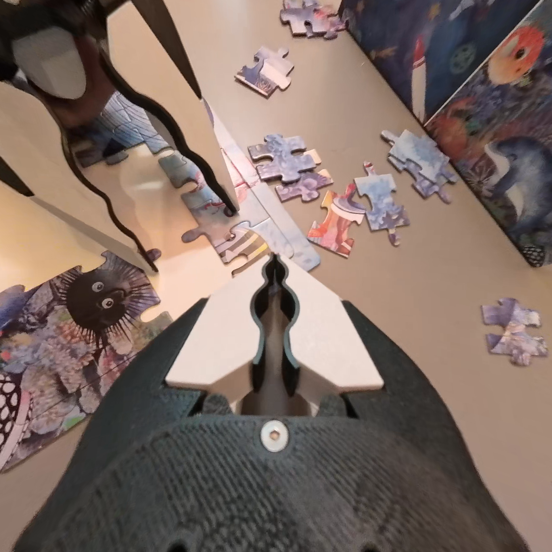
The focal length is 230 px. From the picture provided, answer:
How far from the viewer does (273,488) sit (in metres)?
0.043

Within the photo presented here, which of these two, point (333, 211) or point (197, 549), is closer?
point (197, 549)

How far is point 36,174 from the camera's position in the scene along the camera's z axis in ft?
0.327

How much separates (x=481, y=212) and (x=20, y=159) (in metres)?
0.297

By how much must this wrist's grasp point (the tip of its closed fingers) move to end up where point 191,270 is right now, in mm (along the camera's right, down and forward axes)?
(-57, 11, 4)

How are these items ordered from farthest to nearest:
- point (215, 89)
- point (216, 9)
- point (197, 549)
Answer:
point (216, 9) > point (215, 89) > point (197, 549)

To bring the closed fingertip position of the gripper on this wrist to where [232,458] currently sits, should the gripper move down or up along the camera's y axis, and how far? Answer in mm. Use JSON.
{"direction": "down", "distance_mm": 51}

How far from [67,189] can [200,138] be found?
0.226 feet

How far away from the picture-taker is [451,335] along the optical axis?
0.544 feet

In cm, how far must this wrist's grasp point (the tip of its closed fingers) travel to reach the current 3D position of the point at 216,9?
25.4

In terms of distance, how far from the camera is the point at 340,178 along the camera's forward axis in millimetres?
190

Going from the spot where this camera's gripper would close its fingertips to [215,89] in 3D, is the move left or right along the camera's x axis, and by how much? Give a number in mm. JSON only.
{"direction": "left", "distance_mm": 51}

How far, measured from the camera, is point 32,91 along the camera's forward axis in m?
0.112

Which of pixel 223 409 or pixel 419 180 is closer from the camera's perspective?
pixel 223 409

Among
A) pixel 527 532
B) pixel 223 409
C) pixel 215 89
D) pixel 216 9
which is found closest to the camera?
pixel 223 409

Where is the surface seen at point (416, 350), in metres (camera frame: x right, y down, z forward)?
(0.097, 0.052, 0.160)

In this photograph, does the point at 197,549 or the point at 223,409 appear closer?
the point at 197,549

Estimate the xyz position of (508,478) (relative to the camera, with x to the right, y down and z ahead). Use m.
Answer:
(0.146, 0.127, 0.145)

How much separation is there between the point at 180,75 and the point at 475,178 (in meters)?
0.230

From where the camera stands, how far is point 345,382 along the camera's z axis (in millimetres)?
65

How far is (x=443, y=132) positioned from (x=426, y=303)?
0.152 m

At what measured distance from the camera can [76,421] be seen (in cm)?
12.8

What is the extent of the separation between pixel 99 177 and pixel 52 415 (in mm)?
152

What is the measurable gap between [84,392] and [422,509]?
16.5cm

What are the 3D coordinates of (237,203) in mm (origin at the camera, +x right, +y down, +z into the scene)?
(-27, -52, 164)

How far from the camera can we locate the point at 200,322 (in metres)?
0.083

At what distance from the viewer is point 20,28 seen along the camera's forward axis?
8.9 centimetres
